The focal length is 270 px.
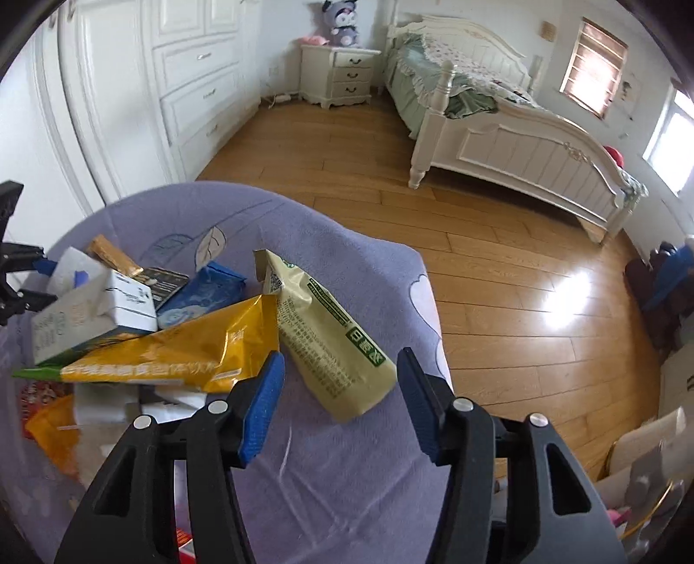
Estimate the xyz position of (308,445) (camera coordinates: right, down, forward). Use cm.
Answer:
(-1.9, 9.3, 13.9)

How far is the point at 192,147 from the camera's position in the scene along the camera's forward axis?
3.351ft

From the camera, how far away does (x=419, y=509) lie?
11.5 cm

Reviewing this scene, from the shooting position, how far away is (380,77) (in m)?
2.083

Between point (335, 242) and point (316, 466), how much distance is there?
0.169m

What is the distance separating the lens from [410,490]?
12.3cm

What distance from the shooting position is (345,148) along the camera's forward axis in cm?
147.8

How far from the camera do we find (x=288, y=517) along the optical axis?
112mm

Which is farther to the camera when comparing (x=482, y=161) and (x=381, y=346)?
(x=482, y=161)

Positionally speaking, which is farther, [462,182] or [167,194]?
[462,182]

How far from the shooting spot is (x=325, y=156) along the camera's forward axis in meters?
1.394

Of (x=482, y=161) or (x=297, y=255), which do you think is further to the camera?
(x=482, y=161)

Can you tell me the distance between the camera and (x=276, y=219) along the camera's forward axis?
0.773ft

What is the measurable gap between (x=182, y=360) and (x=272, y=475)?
8.5 centimetres

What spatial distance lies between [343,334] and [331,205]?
3.446 ft

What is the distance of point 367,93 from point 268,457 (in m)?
2.734

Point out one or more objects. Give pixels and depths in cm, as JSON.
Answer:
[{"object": "pale yellow-green plastic packet", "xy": [321, 334], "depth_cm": 15.3}]

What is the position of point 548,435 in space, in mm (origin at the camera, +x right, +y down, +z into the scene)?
(60, 42, 50)
